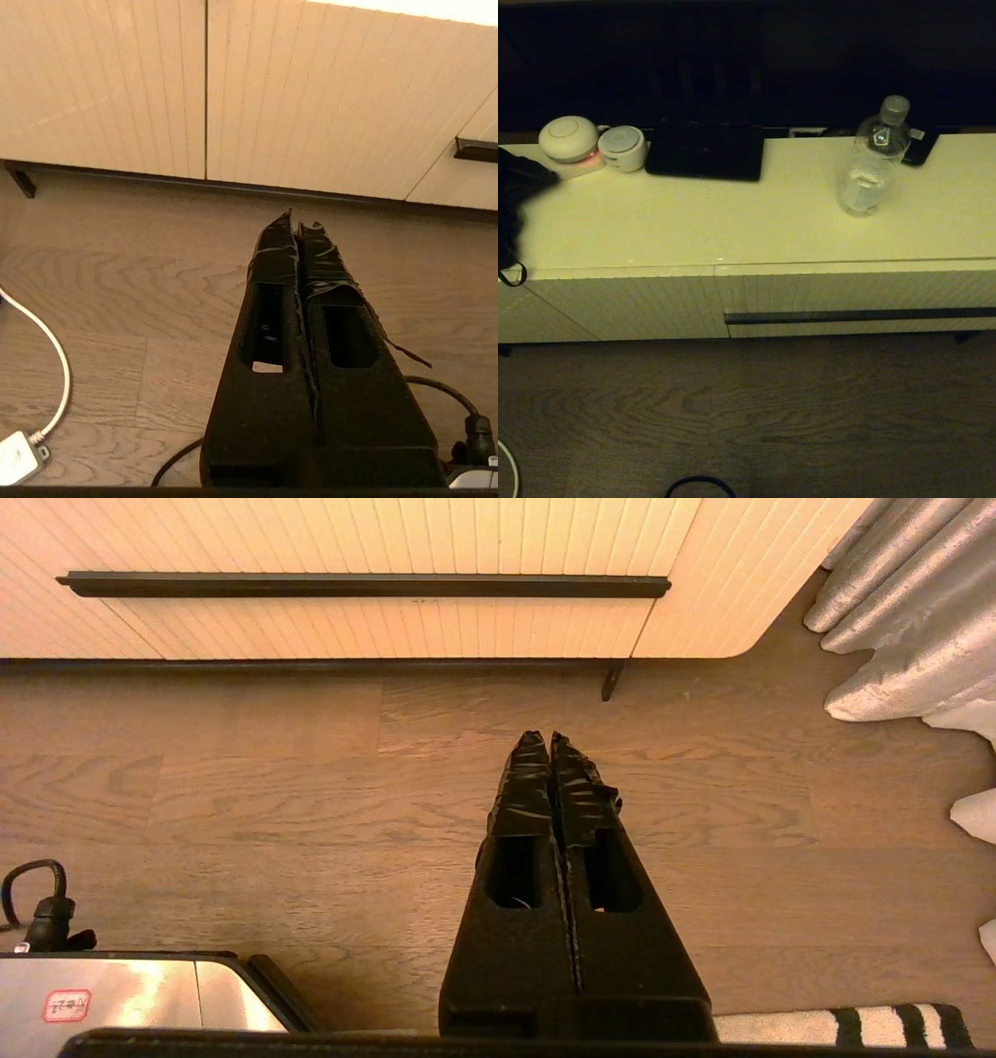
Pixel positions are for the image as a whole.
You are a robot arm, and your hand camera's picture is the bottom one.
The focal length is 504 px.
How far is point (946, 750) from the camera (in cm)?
75.6
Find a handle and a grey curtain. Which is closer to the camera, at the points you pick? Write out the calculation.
Handle: at (364, 584), depth ~ 50.2 cm
Grey curtain: at (912, 629), depth ~ 68.0 cm
Depths: 50.2 < 68.0
Closer to the camera: handle
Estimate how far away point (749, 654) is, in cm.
79.6
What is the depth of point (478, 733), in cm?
74.6
